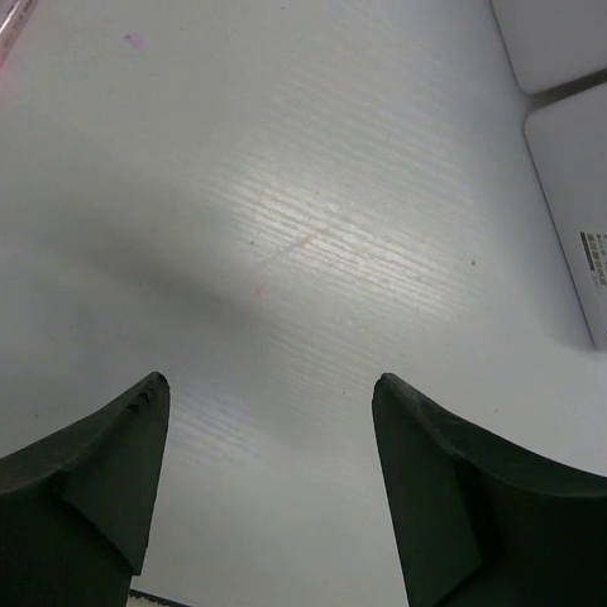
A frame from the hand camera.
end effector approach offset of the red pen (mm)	156
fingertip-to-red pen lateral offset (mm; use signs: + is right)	-113
